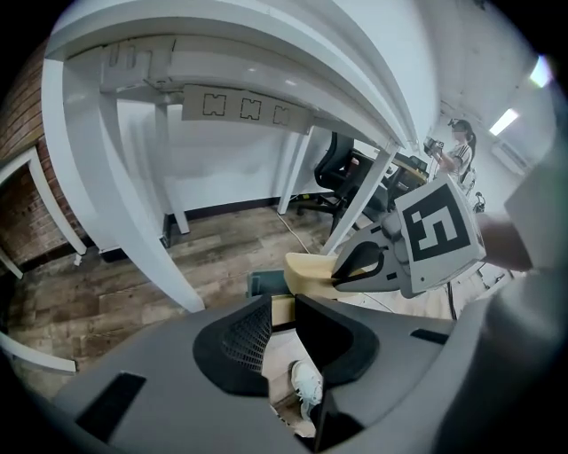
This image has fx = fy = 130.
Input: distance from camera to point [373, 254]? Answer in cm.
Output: 18.0 cm
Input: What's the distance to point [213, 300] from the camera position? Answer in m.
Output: 0.529 m
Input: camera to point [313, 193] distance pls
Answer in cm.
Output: 143.2 cm
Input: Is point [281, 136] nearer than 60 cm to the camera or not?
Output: nope
